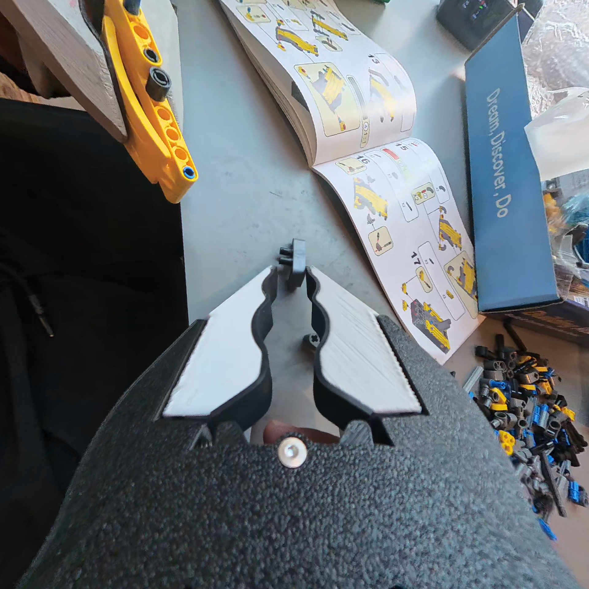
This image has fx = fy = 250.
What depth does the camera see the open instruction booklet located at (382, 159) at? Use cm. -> 20.6 cm.
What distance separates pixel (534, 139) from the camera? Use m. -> 0.193 m.
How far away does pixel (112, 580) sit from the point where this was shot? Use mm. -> 37 mm.
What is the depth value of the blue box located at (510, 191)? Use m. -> 0.219 m.
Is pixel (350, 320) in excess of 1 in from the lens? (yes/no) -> Yes.
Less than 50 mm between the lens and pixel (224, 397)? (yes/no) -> No.
